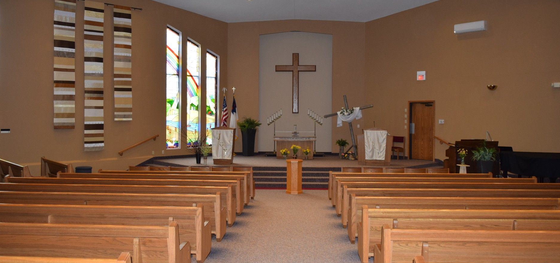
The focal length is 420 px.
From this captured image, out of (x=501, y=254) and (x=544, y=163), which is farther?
(x=544, y=163)

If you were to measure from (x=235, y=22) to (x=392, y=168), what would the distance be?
833 centimetres

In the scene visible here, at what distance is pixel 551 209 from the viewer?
3.41m

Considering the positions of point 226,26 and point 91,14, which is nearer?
point 91,14

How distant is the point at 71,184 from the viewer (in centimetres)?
428

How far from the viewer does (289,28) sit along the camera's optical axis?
13397mm

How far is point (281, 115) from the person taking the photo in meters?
13.8

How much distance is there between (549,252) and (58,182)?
4514 mm

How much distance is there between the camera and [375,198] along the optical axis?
12.0ft

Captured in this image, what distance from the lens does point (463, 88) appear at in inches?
424

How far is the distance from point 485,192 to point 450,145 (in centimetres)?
741

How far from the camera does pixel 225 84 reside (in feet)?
44.3

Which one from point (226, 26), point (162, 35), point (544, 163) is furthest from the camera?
point (226, 26)

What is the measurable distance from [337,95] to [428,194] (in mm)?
9497

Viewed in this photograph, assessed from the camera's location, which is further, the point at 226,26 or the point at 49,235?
the point at 226,26

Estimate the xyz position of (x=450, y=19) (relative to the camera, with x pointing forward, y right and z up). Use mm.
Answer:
(10966, 4414, 2893)

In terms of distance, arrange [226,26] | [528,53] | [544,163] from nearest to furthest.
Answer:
[544,163] → [528,53] → [226,26]

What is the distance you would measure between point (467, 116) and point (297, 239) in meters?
7.94

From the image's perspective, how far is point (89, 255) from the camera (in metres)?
2.33

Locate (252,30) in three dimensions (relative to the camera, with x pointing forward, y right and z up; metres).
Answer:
(13.46, -0.87, 3.19)

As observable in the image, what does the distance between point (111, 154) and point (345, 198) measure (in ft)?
25.1

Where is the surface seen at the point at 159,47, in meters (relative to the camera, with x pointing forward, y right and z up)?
(11.27, -3.21, 2.22)

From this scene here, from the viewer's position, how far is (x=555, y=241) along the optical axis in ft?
7.04
